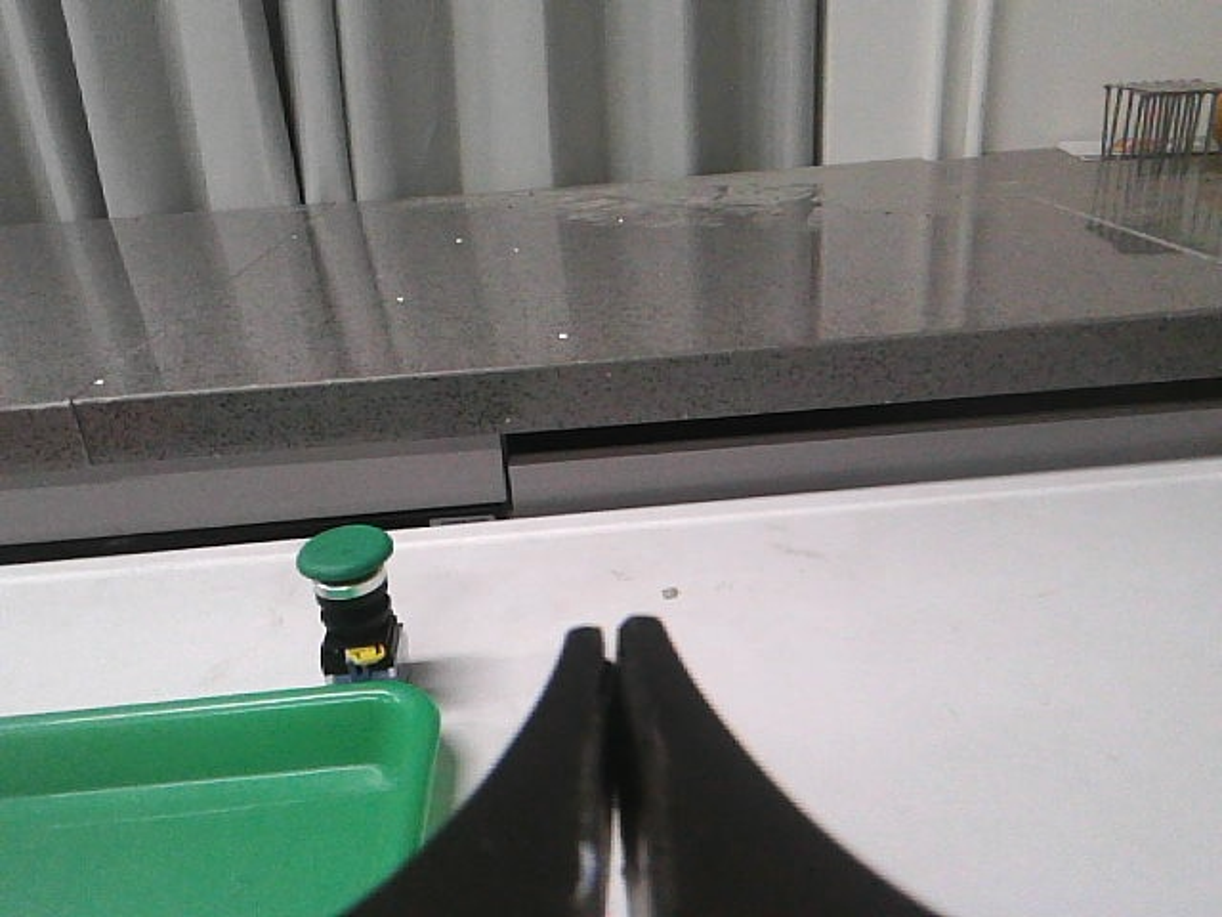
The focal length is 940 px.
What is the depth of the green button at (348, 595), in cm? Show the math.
Physical span ≈ 6.3 cm
Edges: (342, 528), (357, 678)
Apparent span = √((357 - 342)² + (678 - 528)²) = 151 px
Distance = focal length · physical span / apparent span = 940 · 6.3 / 151 = 39.2 cm
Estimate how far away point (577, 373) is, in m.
0.52
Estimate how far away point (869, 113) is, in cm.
112.0
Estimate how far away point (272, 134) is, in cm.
107.5
